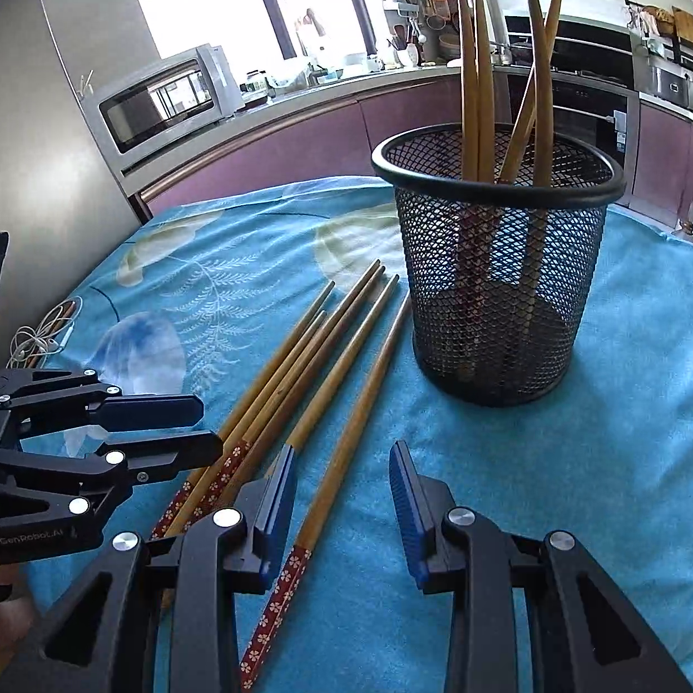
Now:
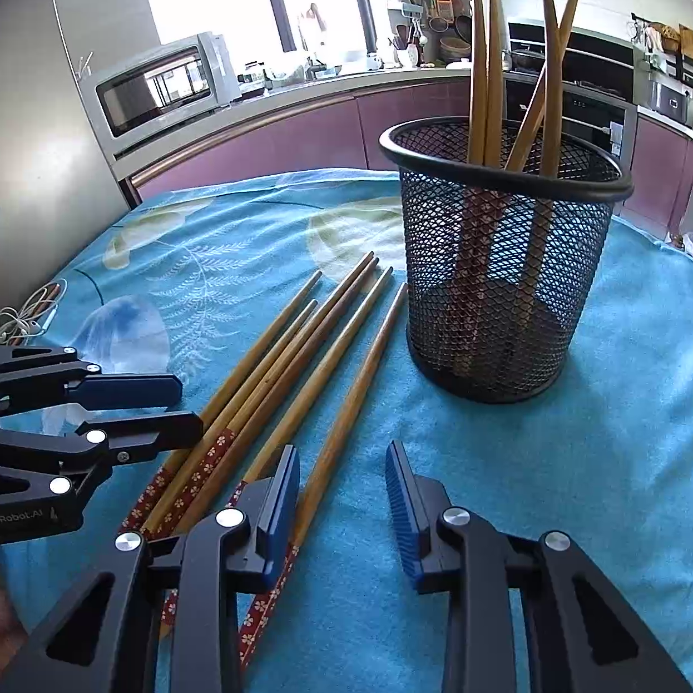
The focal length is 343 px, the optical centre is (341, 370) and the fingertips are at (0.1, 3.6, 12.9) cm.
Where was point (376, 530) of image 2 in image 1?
[384, 534]
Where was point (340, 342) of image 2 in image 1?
[348, 352]
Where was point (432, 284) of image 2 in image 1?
[433, 294]
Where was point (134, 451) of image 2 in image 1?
[153, 471]
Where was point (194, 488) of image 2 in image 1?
[212, 497]
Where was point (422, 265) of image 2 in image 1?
[423, 276]
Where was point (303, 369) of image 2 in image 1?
[314, 379]
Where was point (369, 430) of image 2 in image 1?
[378, 437]
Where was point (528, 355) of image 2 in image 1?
[529, 359]
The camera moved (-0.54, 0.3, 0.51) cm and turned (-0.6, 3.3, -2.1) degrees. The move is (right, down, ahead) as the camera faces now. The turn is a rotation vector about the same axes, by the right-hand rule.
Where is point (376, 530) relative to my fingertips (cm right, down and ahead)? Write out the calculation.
Match in image 1: (384, 534)
Lens distortion: large, but it mostly cancels out here
Without the rotation = (384, 534) rotated by (0.6, -3.3, 2.1) degrees = (358, 530)
Disparity in x = 358 - 376 = -18 px
Pixels from centre = 358 - 341 = 17 px
Depth = (focal length · move right - pixels from centre · move ahead) / disparity = (343 · (-0.54) - 17 · 0.51) / (-18) = (-185.22 - 8.67) / (-18) = -193.89 / (-18) = 10.8 cm
Right of the camera ≈ 1.2 cm
Down from the camera ≈ 5.5 cm
From the fingertips = (right, down, depth) - fingertips = (1.2, 5.5, 10.8) - (0.1, 3.6, 12.9) = (1.1, 1.9, -2.1) cm
Between the fingers? maybe
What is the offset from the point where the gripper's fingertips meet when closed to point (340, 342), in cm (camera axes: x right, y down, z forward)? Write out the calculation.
Match in image 1: (348, 352)
Lens distortion: small
Without the rotation = (348, 352) rotated by (0.6, -3.3, 2.1) degrees = (329, 348)
Disparity in x = 329 - 340 = -11 px
Pixels from centre = 329 - 341 = -12 px
Depth = (focal length · move right - pixels from centre · move ahead) / disparity = (343 · (-0.54) - (-12) · 0.51) / (-11) = (-185.22 - (-6.12)) / (-11) = -179.1 / (-11) = 16.3 cm
Right of the camera = (x - centre x) · depth / focal length = (340 - 341) · 16.3 / 343 = 0.0 cm
Down from the camera = (y - centre y) · depth / focal length = (342 - 370) · 16.3 / 343 = -1.3 cm
From the fingertips = (right, down, depth) - fingertips = (0.0, -1.3, 16.3) - (0.1, 3.6, 12.9) = (-0.1, -4.9, 3.4) cm
Between the fingers? no
